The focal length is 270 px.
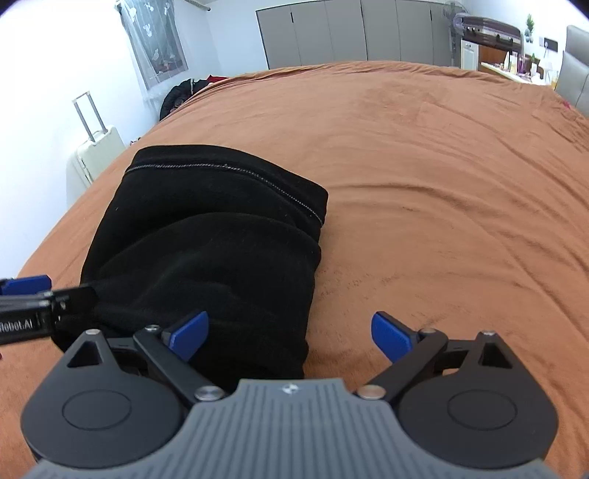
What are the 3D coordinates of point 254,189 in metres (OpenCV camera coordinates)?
(-0.033, -0.046, 0.218)

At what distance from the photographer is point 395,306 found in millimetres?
236

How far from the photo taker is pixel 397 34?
2180 mm

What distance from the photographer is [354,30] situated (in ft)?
7.42

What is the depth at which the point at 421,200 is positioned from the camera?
334 mm

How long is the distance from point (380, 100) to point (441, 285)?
593 millimetres

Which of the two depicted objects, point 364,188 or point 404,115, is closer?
point 364,188

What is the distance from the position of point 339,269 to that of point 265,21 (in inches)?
129.28

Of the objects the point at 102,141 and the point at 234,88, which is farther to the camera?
the point at 102,141

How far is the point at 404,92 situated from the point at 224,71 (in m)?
2.96

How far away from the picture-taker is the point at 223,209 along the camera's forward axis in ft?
0.68

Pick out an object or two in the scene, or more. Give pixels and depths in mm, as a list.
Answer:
- pants (214, 243): 185 mm

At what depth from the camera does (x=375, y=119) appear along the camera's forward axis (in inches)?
21.61

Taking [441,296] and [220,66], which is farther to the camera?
[220,66]

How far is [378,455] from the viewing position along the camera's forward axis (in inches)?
1.63

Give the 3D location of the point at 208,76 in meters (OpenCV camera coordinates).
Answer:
(-0.963, -1.889, 2.533)

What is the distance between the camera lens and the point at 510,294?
0.21 m

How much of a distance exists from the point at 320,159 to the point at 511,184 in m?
0.34
